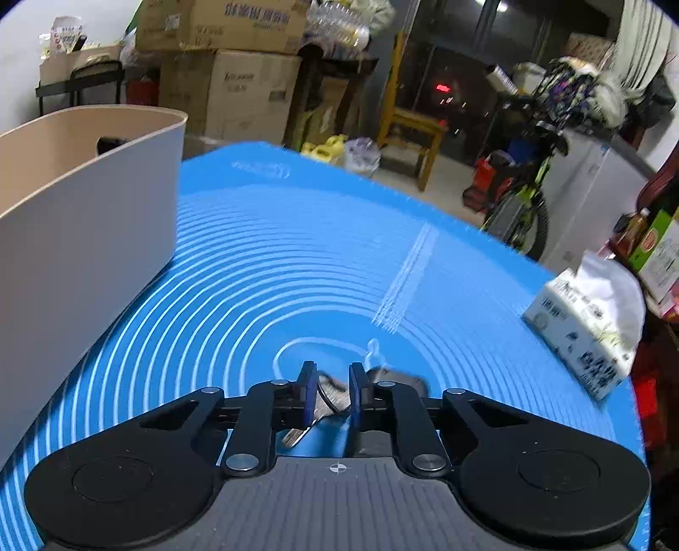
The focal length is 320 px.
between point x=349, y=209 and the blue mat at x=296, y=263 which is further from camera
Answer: point x=349, y=209
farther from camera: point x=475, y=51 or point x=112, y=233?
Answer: point x=475, y=51
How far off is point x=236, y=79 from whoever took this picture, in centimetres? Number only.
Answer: 68.3
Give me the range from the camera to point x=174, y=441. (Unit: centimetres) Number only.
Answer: 5.9
